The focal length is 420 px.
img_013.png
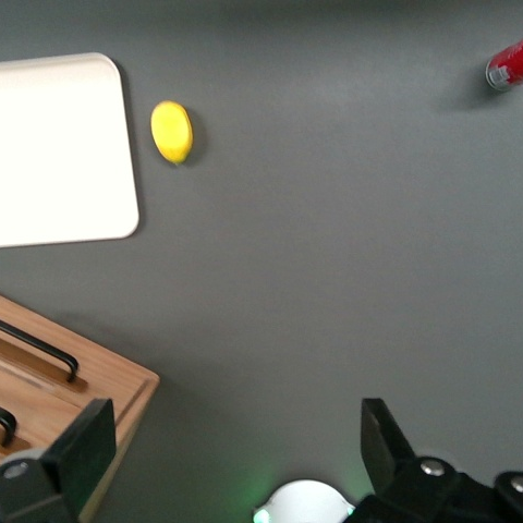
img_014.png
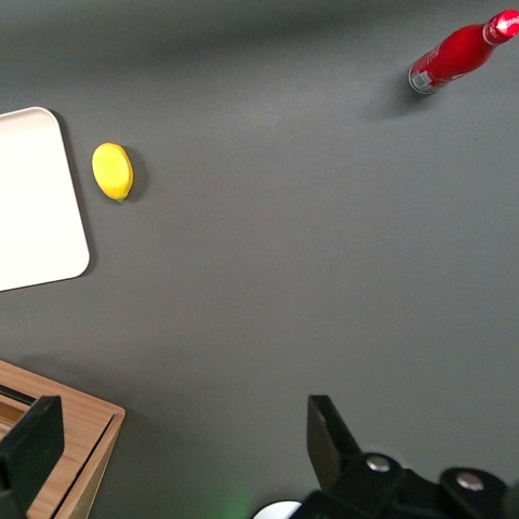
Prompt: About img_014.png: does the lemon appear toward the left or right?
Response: left

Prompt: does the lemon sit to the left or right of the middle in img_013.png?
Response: left

